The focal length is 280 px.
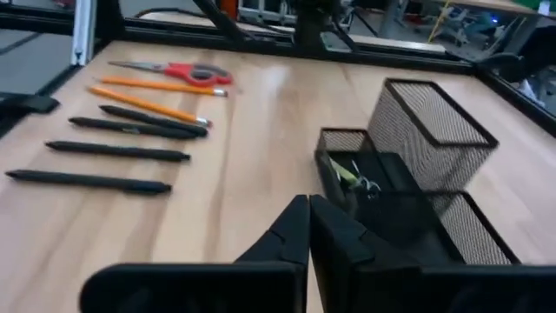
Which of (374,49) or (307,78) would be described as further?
(374,49)

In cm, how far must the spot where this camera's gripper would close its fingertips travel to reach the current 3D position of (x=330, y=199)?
16.2

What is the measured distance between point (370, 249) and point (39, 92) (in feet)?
1.448

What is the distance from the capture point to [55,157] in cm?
27.4

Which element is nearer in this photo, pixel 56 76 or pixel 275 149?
pixel 275 149

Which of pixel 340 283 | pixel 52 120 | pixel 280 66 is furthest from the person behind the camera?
pixel 280 66

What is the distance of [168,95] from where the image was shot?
15.16 inches

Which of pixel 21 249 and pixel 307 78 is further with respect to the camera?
pixel 307 78

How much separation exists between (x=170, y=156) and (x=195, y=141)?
0.127ft

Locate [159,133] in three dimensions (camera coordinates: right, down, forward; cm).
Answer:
(-13.5, -2.7, 31.7)

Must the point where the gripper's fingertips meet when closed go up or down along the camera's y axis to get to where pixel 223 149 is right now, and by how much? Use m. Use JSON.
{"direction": "up", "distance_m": 0.027}

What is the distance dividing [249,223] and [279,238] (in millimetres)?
184

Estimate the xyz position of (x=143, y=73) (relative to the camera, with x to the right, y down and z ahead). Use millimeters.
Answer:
(-203, -126, 420)

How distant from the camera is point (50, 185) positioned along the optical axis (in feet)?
0.818

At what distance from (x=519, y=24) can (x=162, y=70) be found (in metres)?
2.734

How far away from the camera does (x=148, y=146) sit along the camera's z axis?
0.304m

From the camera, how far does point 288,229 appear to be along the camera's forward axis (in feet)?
0.241

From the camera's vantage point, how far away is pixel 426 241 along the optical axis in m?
0.251

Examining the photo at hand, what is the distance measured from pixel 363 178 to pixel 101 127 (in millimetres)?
291

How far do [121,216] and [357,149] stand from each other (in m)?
0.247

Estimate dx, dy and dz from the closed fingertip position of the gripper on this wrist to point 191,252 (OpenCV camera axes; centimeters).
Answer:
(-7.9, 5.6, 11.1)

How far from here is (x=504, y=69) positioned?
562 millimetres

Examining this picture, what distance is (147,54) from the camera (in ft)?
1.537

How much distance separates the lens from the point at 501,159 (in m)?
0.369

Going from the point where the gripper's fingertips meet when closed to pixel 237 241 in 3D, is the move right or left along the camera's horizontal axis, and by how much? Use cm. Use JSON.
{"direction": "left", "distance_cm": 4.5}

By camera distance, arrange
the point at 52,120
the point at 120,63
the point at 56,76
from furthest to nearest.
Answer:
1. the point at 120,63
2. the point at 56,76
3. the point at 52,120

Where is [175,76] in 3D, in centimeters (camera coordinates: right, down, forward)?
(-15.5, -12.2, 42.1)
